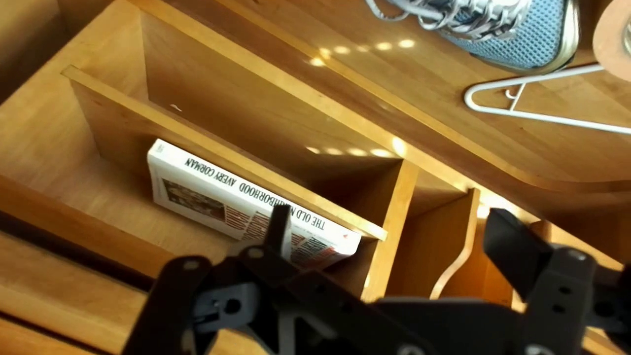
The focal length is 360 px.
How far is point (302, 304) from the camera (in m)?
0.085
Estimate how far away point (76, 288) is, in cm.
16.7
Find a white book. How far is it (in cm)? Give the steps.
Pixel: (197, 169)
Edge pixels: (147, 166), (346, 258)
Apparent size = √((346 − 147)² + (258 − 166)²) = 219 px
True size ≈ 17.7 cm
Depth = focal length × true size ÷ apparent size = 360 × 17.7 ÷ 219 = 29.1 cm
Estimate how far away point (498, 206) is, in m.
0.361
